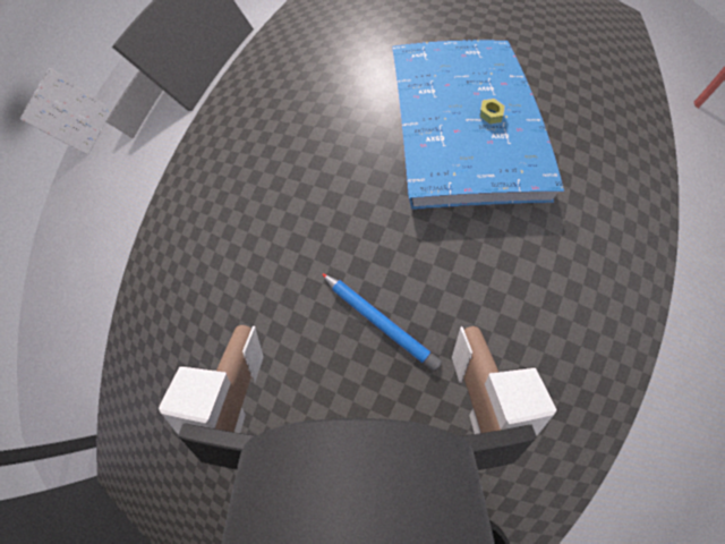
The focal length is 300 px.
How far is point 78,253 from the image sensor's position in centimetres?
160.6

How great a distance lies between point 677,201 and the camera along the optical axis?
0.174 m

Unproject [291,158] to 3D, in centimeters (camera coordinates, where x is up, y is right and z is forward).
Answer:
(11.3, -7.0, 27.4)

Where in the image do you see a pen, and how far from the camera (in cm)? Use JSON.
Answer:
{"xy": [384, 323], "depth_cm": 21.8}

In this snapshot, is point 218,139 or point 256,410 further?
point 218,139

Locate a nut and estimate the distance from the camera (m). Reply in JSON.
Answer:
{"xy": [492, 107], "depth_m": 0.207}

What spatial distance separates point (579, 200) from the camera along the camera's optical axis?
0.205 meters

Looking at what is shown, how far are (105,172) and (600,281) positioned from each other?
9.244 ft

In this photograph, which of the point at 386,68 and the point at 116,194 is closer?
the point at 386,68

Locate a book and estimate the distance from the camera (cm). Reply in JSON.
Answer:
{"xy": [463, 139], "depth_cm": 21.2}

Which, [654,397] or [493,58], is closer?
[493,58]

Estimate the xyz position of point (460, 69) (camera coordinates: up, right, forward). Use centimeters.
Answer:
(19.0, 9.2, 22.4)

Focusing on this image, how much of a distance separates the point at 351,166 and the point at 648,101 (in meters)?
0.374

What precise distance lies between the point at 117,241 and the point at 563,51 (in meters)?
2.192

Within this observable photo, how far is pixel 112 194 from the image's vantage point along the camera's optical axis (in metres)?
1.566

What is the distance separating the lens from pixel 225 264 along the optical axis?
0.271 metres

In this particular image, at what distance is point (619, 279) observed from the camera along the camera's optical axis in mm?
186

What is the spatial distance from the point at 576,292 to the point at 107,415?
23.61 inches

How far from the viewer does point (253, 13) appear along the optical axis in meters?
1.588

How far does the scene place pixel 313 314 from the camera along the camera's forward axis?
0.242 metres
